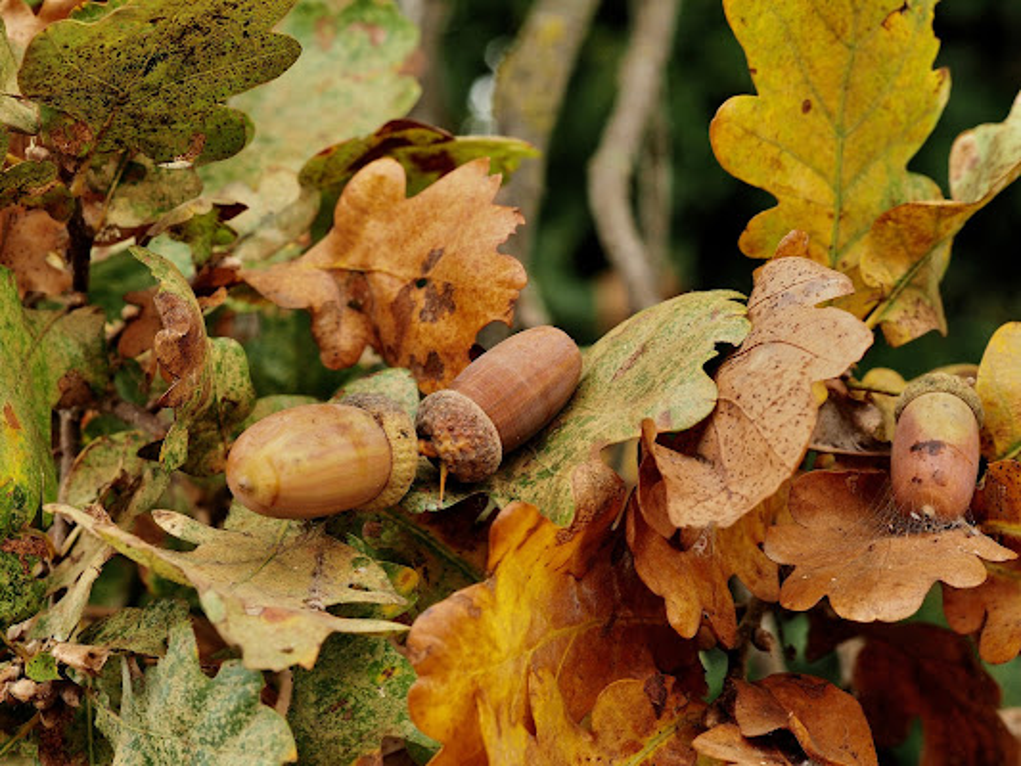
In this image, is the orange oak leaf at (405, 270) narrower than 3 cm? No.
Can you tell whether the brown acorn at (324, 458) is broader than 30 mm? No.
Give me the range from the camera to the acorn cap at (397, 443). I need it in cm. 27.6
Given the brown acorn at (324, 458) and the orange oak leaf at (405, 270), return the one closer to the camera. brown acorn
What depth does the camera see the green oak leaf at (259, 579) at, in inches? 10.3
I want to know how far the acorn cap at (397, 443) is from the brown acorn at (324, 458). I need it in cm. 1.6
